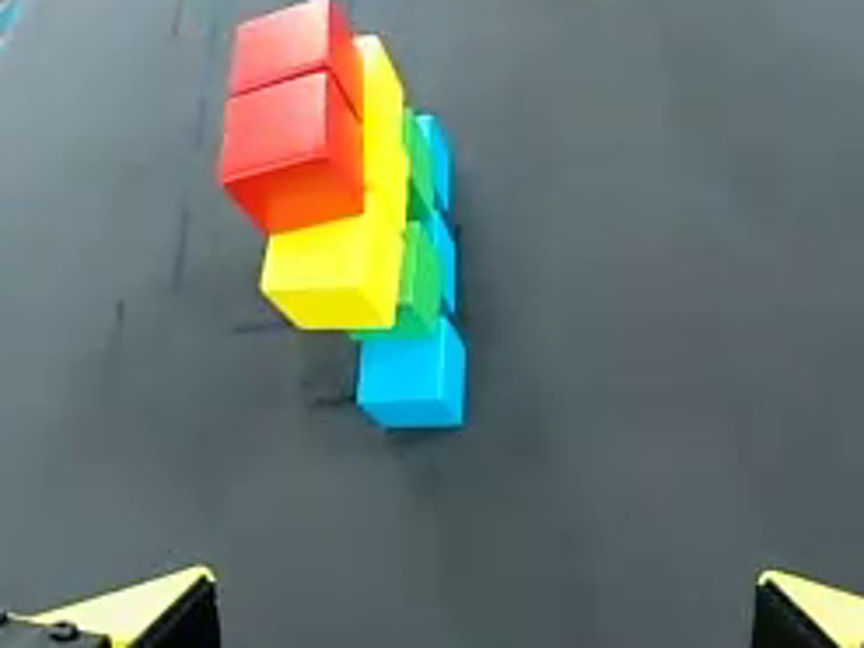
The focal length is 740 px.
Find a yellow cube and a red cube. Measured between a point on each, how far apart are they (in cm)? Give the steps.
Yellow cube: at (334, 271), depth ~ 19.5 cm
Red cube: at (288, 166), depth ~ 17.8 cm
Difference across the image ~ 2.7 cm
Depth difference = 19.5 - 17.8 = 1.7 cm
Straight-line distance = sqrt(difference across the image**2 + depth difference**2) = sqrt(2.7**2 + 1.7**2) = 3.2 cm
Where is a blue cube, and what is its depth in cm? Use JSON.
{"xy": [414, 376], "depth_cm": 24.1}
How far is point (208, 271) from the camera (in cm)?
31.6
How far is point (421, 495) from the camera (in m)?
0.255
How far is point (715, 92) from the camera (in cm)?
30.2
